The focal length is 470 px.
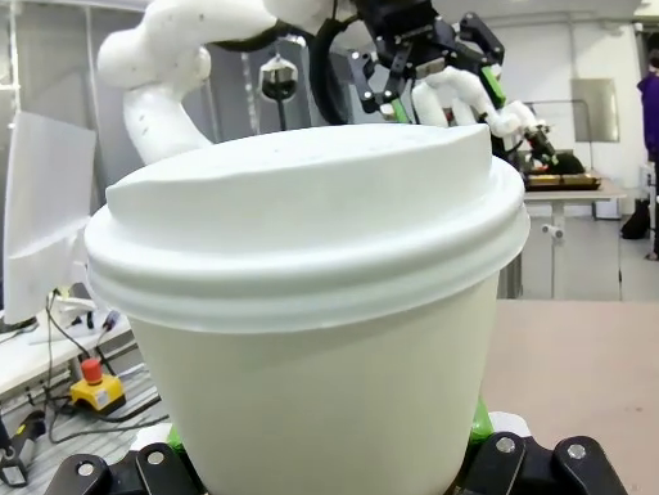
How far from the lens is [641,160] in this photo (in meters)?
5.042

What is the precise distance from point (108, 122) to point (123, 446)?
9.377ft

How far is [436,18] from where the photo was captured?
42.3 cm

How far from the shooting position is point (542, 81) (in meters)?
5.479

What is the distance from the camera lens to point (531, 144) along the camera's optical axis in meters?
2.030

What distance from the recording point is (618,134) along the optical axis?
5.132 metres

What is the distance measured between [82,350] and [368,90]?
75.4cm

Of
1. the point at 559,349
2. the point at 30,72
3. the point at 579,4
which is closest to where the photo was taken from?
the point at 559,349

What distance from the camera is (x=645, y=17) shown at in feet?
14.828

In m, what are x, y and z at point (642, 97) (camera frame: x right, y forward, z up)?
(2.708, 3.244, 1.298)

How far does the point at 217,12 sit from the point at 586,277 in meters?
3.566

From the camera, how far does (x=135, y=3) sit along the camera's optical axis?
9.634ft

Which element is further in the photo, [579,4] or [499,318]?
[579,4]

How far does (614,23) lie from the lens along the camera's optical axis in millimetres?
4796

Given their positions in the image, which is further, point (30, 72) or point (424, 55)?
point (30, 72)

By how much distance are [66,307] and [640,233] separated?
5.174 metres

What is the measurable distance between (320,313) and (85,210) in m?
1.277

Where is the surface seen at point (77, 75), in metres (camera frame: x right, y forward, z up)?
(-1.671, 2.678, 1.171)

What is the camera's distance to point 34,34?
2.314 meters

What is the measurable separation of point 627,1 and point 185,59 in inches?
216.30

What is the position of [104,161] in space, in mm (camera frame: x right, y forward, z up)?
(-1546, 2947, 605)

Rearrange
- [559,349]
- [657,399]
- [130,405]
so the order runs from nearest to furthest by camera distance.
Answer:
[657,399]
[559,349]
[130,405]

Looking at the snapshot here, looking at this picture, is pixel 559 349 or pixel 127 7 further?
pixel 127 7
